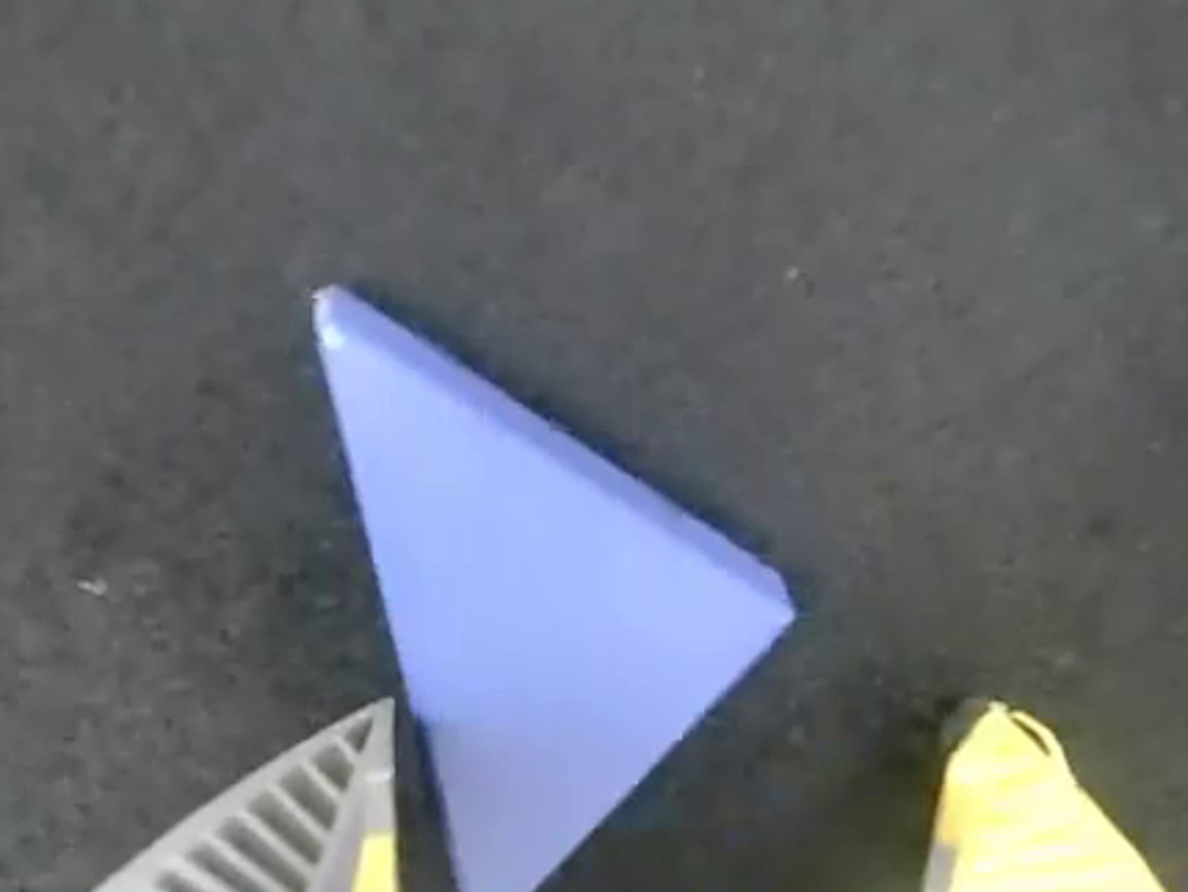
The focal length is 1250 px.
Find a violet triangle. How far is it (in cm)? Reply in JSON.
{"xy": [537, 592], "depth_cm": 10.7}
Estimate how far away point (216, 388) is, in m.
0.102
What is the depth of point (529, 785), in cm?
11.8
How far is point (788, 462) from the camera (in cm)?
10.3
